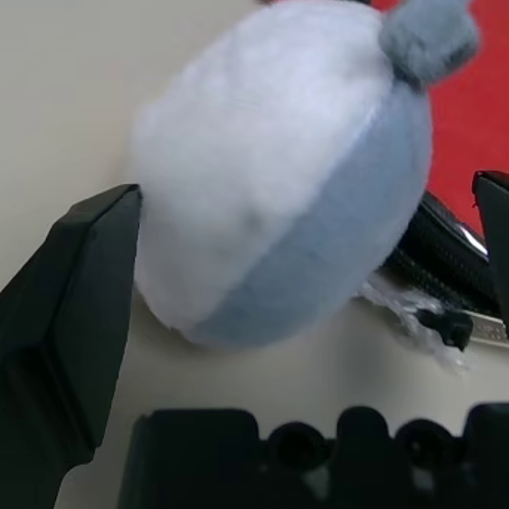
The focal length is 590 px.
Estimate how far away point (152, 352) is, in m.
0.158
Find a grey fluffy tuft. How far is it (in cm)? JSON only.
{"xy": [429, 37], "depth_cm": 10.5}
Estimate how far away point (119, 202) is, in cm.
11.2
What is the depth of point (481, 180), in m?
0.121
